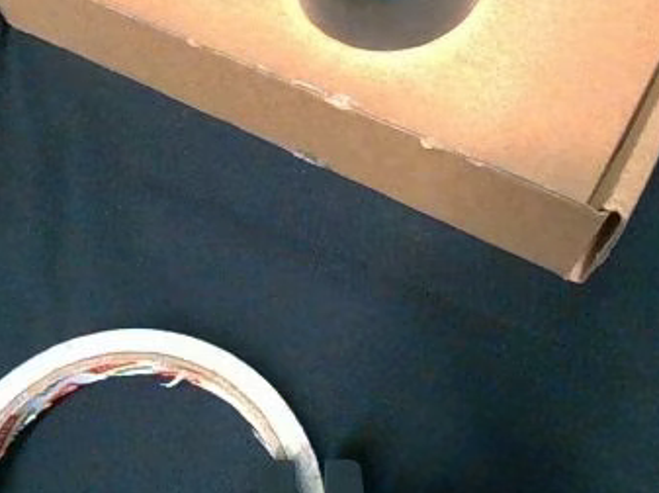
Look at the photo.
(1) Could you estimate how far the white tape at (x=120, y=351) is from the camera? Report lengths in millimeters. No need to be exact.
Solution: 192 mm
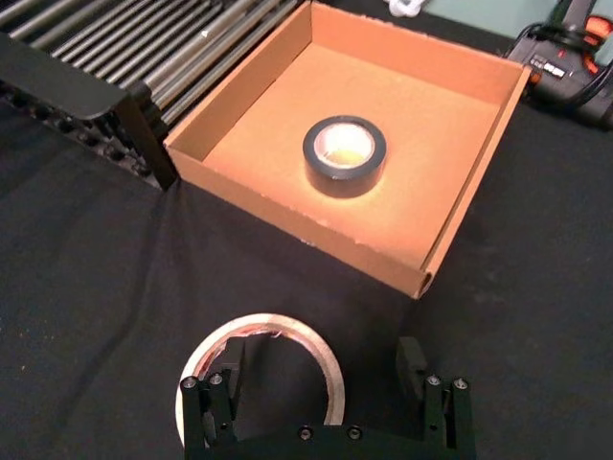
(2) Could you estimate how far the spot at pixel (x=507, y=146) is from the camera? Report lengths in millimeters. No need to be exact.
Solution: 297 mm
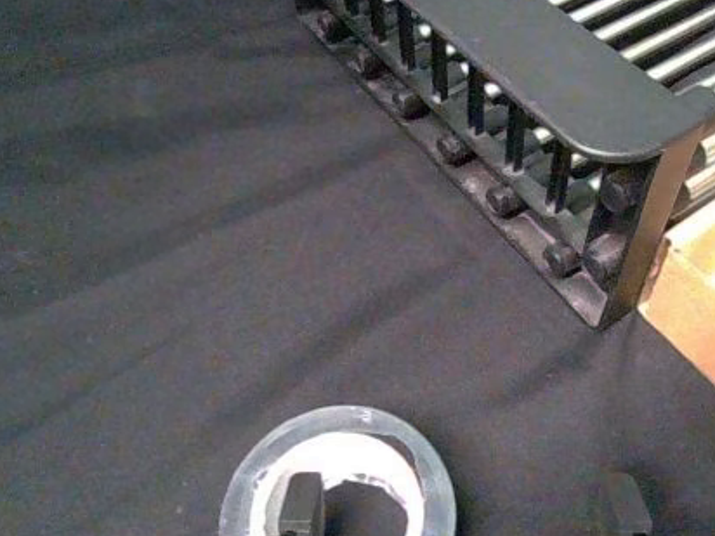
(3) Could you estimate how far the spot at pixel (x=389, y=235) is from the camera? Report lengths in millimeters. No need to be exact.
Solution: 254 mm
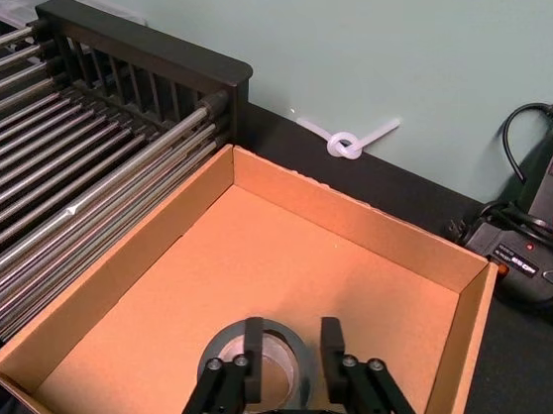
(4) Could you estimate how far the silver tape at (x=302, y=361) is from the camera? Report lengths in millimeters. No need to be exact.
Solution: 200 mm
